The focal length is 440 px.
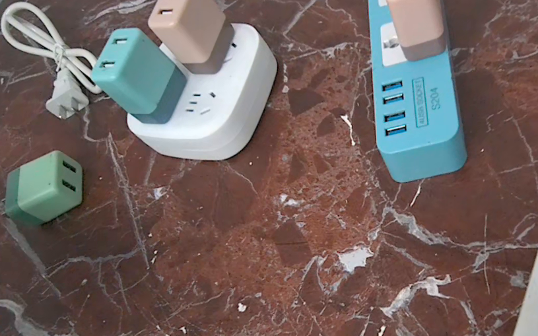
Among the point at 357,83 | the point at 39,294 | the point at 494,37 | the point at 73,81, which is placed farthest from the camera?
the point at 73,81

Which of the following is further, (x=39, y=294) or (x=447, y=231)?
(x=39, y=294)

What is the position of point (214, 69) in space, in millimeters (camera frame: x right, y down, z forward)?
(-33, -64, 359)

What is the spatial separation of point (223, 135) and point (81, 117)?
0.189 metres

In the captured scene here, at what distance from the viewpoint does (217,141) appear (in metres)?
0.342

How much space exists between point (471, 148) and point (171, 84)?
215 mm

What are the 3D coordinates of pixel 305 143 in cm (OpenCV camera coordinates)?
(2.8, -1.5, 33.0)

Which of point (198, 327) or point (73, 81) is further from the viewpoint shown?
point (73, 81)

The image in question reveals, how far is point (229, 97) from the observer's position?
34.4 cm

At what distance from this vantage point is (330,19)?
379 mm

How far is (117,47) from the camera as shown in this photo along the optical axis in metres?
0.342

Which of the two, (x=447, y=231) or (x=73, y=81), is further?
(x=73, y=81)

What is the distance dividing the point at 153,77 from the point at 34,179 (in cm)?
13.7

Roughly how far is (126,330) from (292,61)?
22.0cm

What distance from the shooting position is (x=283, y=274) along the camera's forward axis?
28.7 centimetres

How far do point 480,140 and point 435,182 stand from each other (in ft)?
0.123

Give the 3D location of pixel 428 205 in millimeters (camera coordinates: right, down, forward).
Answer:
(95, 21, 257)

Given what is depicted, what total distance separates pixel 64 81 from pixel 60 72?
0.032m

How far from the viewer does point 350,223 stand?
0.918ft

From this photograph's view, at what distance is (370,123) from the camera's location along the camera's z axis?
310 millimetres

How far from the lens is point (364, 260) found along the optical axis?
262 mm

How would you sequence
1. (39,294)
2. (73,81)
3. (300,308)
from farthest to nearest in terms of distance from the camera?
(73,81)
(39,294)
(300,308)

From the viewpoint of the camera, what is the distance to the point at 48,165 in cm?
41.4
